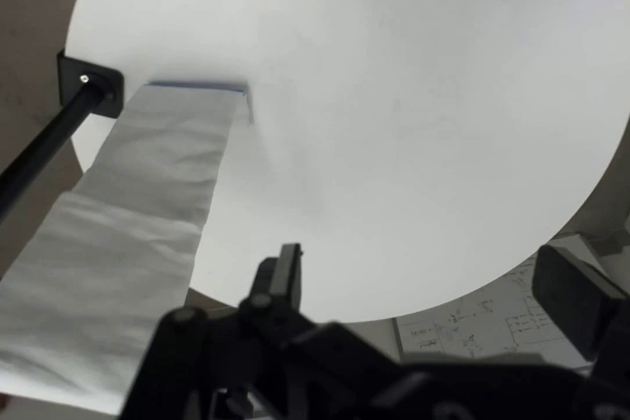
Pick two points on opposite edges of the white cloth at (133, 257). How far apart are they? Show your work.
True size ≈ 15.7 cm
Endpoints: (52, 208), (186, 289)
Size in pixels = √((186 − 52)² + (289 − 208)²) = 157 px
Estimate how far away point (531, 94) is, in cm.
65.9
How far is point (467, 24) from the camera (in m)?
0.592
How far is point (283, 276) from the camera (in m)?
0.132
